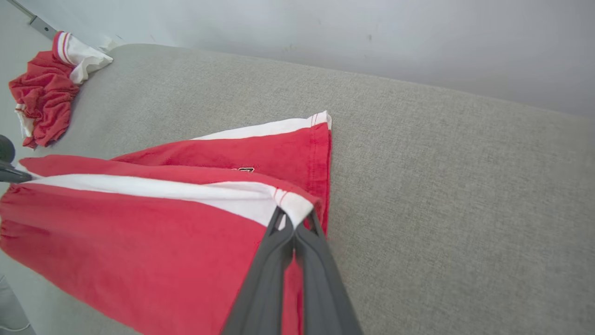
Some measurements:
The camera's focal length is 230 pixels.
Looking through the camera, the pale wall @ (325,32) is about 15.7 inches away.
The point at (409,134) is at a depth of 8.7 inches.
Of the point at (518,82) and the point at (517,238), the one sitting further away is the point at (518,82).
